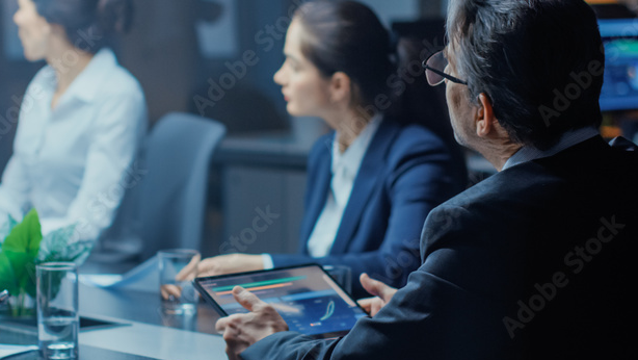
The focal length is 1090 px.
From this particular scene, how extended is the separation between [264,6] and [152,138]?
2.11 meters

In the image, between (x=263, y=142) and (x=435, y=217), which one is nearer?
(x=435, y=217)

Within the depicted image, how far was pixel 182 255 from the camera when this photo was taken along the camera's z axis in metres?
2.18

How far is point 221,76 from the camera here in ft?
16.6

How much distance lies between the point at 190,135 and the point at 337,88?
0.63 metres

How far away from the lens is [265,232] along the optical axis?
4.69 meters

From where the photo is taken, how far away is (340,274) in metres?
2.01

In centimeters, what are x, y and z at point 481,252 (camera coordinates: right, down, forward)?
(18, 8, 121)

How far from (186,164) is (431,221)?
1.83 m

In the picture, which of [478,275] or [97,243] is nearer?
[478,275]

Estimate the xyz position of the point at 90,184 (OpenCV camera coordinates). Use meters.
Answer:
(-0.69, 0.01, 3.30)

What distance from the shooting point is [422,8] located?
18.1 feet

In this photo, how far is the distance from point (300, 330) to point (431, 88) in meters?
1.00

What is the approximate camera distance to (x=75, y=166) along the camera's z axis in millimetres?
3415

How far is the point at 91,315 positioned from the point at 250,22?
10.6 ft

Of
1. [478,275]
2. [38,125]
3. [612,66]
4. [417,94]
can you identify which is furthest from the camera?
[612,66]

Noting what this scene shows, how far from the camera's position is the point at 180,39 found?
4977 millimetres

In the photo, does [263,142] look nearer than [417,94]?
No

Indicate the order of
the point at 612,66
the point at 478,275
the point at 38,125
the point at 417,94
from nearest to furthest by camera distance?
the point at 478,275 < the point at 417,94 < the point at 38,125 < the point at 612,66

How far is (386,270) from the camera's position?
2.27 m

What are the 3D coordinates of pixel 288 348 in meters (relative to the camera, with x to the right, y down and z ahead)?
(-0.04, 0.22, 1.44)

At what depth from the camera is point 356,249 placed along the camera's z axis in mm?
2411

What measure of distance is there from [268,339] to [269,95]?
3817mm
